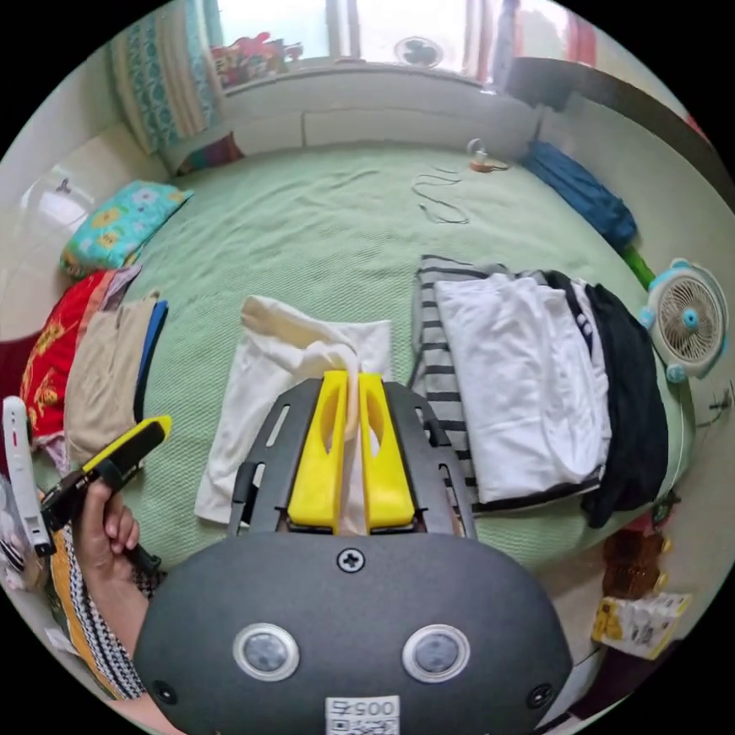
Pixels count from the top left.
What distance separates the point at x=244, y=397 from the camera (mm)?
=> 293 millimeters
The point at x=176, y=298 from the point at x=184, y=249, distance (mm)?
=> 212 millimeters
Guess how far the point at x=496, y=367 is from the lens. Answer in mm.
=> 257 millimeters
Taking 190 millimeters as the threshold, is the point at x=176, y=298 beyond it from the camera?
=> yes
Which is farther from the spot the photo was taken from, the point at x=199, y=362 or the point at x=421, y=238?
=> the point at x=421, y=238
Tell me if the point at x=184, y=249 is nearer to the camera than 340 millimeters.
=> no
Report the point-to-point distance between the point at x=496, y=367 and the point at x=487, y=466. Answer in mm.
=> 114 millimeters
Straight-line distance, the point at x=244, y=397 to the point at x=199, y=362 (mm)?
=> 109 millimeters
